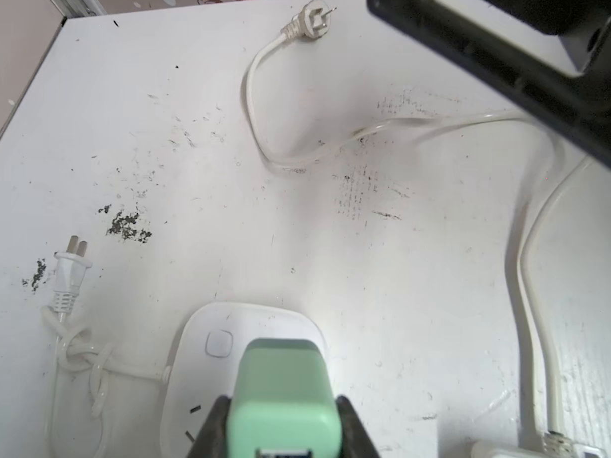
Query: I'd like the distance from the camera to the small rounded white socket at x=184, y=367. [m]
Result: I'd estimate 0.217 metres.
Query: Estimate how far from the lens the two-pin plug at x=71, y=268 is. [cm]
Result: It's roughly 26.7 centimetres from the lens.
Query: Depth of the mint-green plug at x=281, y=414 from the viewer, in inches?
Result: 2.9 inches.
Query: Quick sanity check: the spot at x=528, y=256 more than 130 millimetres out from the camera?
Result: yep
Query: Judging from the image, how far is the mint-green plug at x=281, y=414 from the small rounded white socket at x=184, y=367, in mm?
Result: I get 167 millimetres.
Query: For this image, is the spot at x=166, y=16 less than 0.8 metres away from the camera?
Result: yep
